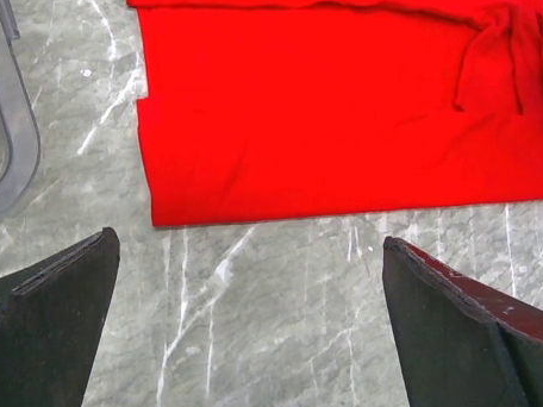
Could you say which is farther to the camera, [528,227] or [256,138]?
[528,227]

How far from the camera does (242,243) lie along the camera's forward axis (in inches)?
13.39

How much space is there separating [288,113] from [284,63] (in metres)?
0.05

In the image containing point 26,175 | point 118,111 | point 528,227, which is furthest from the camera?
point 528,227

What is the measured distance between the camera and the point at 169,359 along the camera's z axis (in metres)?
0.30

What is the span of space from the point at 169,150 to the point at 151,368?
0.15m

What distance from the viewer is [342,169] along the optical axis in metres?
0.38

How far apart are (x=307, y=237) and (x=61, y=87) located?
0.698ft

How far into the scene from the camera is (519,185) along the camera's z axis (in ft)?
1.43

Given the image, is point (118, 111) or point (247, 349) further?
point (118, 111)

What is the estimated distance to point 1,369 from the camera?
0.283 ft

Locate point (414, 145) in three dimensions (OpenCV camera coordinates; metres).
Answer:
(0.125, -0.051, 0.407)

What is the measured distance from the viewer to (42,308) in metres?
0.10

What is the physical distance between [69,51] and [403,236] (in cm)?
29.9

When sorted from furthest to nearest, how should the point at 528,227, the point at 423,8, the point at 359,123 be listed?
the point at 423,8 → the point at 528,227 → the point at 359,123

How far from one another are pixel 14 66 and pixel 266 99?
18.6cm

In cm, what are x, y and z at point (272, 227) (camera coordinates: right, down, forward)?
(0.0, 1.8, 35.1)

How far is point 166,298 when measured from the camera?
0.31 m

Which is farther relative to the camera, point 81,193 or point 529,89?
point 529,89

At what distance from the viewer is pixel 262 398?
31.2 centimetres

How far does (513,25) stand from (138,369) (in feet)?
1.65

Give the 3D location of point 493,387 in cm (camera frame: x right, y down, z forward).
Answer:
(3.7, 3.0, 7.8)

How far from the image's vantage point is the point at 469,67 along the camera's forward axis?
46.6 centimetres
